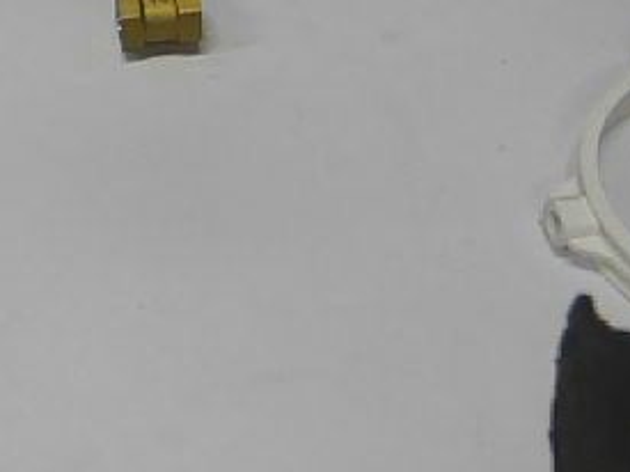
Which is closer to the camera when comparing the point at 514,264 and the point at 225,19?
the point at 514,264

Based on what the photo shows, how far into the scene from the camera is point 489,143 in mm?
450

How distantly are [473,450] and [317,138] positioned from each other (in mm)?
135

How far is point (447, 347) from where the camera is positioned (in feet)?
1.302

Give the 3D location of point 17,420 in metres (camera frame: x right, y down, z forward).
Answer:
(-0.097, 0.060, 0.364)

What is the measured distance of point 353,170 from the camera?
0.436 meters

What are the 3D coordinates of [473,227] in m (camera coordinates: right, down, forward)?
(0.058, -0.003, 0.426)

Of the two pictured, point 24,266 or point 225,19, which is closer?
point 24,266

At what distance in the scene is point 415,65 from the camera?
0.469 metres

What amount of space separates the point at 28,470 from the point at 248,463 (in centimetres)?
7.0

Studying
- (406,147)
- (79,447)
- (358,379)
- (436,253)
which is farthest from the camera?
(406,147)

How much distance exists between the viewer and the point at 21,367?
0.375 m

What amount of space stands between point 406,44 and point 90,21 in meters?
0.134

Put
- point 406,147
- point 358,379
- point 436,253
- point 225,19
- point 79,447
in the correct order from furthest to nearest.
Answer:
point 225,19, point 406,147, point 436,253, point 358,379, point 79,447

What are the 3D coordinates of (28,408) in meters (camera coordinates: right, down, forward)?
(-0.094, 0.057, 0.367)

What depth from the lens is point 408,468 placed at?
0.371 m

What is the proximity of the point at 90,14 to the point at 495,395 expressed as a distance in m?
0.228

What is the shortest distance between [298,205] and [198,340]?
0.069 m

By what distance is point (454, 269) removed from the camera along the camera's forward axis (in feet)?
1.363

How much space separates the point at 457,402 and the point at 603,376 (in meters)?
0.281

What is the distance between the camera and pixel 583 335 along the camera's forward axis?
11.4 cm

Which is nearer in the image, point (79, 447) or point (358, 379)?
point (79, 447)

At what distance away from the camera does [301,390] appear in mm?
382
